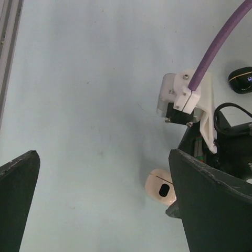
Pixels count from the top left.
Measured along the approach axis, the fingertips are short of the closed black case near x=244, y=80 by 9 in.
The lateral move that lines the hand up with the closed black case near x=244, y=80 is 9 in to the right.
